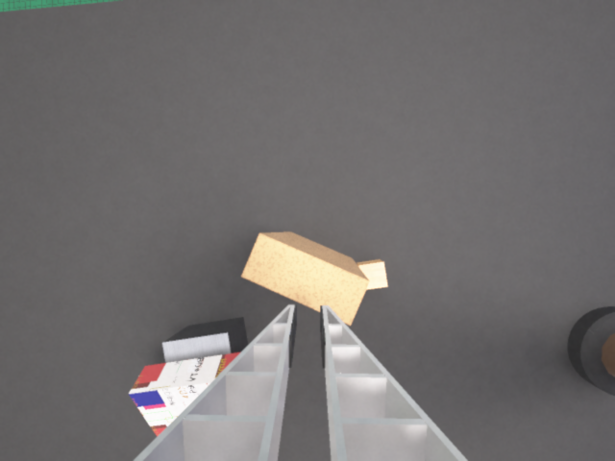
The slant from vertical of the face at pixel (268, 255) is 90°.
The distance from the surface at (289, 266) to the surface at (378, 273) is 15.1 cm.
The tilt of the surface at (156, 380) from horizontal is 65°.
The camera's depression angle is 86°.
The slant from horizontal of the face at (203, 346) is 0°.
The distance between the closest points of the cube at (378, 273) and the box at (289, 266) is 0.7 cm.
